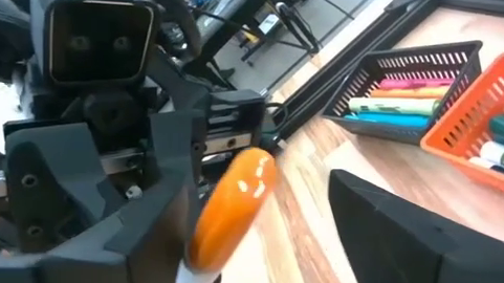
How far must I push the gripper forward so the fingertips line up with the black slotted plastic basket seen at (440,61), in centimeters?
27.2
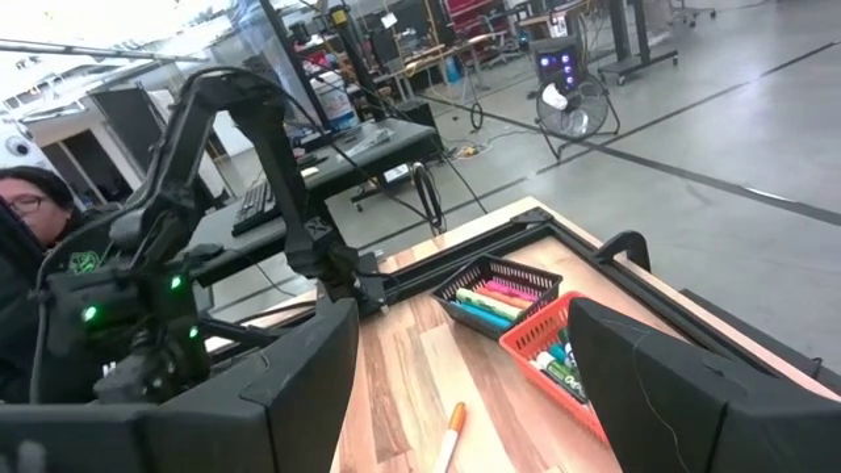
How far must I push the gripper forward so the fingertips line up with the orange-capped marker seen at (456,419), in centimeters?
26.3
